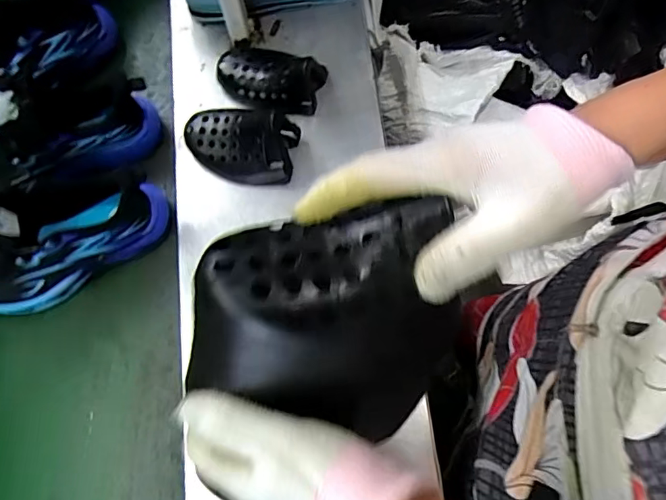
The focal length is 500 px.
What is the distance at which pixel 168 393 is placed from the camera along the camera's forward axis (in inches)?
20.03

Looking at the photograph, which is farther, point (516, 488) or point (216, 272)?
point (516, 488)

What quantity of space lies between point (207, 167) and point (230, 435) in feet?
1.192

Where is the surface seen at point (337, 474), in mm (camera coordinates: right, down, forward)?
(2, 99, 221)

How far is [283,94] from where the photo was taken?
54.9cm

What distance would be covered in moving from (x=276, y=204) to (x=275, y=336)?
333 mm

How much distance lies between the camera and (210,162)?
53.9 centimetres

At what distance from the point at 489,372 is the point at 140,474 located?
422 mm

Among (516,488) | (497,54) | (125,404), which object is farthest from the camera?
(497,54)

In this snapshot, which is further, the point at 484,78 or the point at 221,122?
the point at 484,78

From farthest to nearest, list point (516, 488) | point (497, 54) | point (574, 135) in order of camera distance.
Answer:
point (497, 54)
point (516, 488)
point (574, 135)

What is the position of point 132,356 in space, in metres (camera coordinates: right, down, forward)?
(-0.208, 0.111, 0.523)

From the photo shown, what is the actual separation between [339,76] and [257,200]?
17.8 centimetres

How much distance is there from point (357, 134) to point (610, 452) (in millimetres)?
395

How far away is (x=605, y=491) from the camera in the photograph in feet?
1.020

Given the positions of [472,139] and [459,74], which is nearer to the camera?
[472,139]

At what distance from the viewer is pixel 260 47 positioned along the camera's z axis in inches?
23.40

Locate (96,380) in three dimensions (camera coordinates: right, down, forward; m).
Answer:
(-0.245, 0.135, 0.520)

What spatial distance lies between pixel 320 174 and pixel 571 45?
1.384ft

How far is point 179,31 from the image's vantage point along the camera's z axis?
0.628 metres

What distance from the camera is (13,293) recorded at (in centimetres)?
50.8

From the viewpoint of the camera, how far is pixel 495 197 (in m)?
0.234

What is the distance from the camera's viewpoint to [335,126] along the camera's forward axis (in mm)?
582
